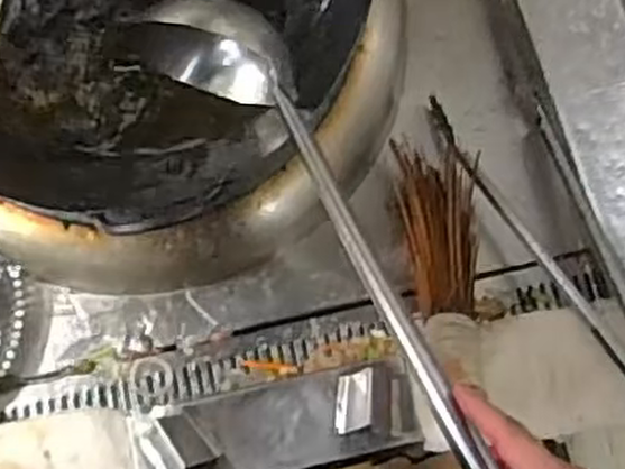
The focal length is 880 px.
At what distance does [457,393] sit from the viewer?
0.539m

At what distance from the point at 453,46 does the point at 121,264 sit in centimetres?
40.7

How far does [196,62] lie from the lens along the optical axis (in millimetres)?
729

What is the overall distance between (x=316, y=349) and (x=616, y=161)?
0.335m

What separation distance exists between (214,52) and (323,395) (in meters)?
0.306

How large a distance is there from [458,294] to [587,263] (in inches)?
6.22

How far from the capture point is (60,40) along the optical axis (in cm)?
81.2

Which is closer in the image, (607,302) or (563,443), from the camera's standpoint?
(607,302)

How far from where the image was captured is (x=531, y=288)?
0.870 m

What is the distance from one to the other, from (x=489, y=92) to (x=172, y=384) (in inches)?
17.18

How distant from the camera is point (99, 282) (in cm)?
84.7

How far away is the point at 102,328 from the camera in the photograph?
860mm

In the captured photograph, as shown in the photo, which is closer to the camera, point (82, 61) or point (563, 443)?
point (82, 61)

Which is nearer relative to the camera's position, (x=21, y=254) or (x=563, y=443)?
(x=21, y=254)

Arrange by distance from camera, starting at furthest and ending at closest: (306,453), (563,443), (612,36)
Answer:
(563,443), (612,36), (306,453)

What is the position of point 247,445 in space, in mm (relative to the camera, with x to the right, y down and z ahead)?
(-56, 183, 769)

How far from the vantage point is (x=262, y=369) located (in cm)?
84.8

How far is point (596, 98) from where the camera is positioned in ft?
2.745

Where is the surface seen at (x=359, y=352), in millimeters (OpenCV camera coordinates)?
(45, 113, 843)

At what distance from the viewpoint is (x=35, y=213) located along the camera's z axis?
79.8cm

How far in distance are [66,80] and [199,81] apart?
13.6 centimetres

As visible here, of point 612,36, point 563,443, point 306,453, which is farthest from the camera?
point 563,443

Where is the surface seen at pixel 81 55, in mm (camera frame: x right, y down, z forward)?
(-207, -160, 802)
